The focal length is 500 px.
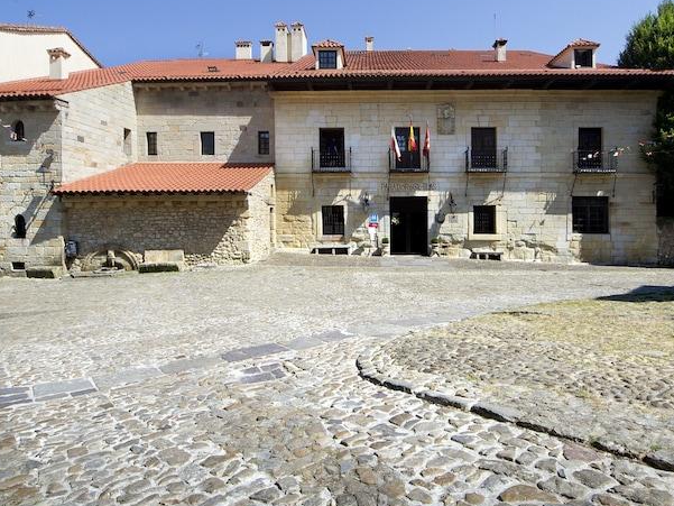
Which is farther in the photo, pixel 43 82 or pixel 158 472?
pixel 43 82

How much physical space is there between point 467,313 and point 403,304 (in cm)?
165

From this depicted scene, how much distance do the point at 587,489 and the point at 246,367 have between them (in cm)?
418

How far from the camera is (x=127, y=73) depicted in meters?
23.3

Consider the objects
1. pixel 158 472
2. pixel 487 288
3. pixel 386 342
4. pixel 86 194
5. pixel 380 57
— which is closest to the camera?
pixel 158 472

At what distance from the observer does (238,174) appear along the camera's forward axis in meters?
20.4

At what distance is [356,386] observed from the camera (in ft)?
17.4

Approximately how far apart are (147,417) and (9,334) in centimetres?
558

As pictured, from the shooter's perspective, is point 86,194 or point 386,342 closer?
point 386,342

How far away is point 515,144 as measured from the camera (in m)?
20.6

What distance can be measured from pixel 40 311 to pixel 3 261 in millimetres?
10688

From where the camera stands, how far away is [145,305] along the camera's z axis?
11585 millimetres

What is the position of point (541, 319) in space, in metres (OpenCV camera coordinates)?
(3.40, 1.08, 8.07)

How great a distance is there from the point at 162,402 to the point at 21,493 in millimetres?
1652

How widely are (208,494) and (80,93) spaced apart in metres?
20.2

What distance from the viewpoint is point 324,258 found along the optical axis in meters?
19.8

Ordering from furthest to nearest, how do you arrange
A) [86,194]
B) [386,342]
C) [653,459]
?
1. [86,194]
2. [386,342]
3. [653,459]

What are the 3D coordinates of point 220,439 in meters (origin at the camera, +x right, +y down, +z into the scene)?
(-0.92, 1.48, 4.25)

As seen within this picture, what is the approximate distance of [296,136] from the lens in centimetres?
2157

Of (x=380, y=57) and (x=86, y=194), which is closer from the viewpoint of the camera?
(x=86, y=194)

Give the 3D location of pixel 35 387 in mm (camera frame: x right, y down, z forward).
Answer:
(-3311, 1460, 5989)

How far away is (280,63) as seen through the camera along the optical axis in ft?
79.7

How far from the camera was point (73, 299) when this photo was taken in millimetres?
13149
